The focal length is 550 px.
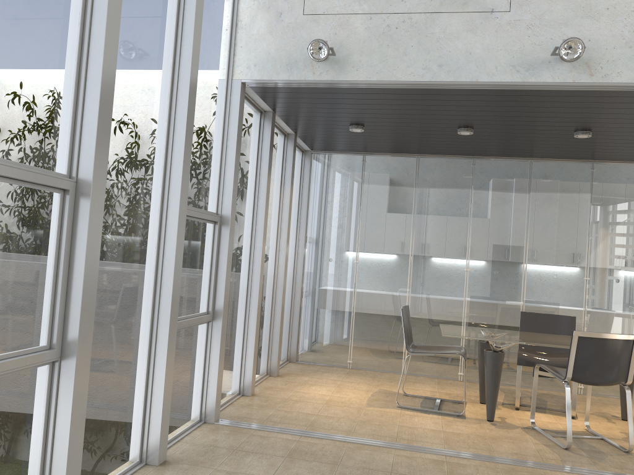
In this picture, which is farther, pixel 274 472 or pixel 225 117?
pixel 225 117

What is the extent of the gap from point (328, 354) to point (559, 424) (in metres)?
2.81

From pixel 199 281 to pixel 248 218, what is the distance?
1170mm

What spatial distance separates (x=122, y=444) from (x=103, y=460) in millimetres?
191

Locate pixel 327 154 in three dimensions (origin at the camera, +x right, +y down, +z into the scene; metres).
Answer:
(0.13, -1.06, 7.02)

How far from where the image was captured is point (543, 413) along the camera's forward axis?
17.4 ft

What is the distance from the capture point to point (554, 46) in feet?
12.8

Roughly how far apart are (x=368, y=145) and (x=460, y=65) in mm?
2461

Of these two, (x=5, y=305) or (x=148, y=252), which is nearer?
(x=5, y=305)

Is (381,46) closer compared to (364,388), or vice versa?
(381,46)

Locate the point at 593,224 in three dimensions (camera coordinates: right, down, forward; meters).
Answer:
(3.19, -0.15, 6.33)

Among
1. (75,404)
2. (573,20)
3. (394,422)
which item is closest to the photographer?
(75,404)

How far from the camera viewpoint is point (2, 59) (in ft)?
6.86

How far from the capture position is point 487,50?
13.1ft

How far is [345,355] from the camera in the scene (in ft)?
22.3

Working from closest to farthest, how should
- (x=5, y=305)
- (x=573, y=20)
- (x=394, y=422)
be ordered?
1. (x=5, y=305)
2. (x=573, y=20)
3. (x=394, y=422)

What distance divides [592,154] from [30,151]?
18.6ft

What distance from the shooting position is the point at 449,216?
21.9ft

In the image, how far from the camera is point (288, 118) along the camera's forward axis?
214 inches

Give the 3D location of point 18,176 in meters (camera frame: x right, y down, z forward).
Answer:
(-1.18, -0.24, 2.17)

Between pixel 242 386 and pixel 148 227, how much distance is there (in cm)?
239

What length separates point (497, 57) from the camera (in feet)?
13.0

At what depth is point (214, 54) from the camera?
4075mm
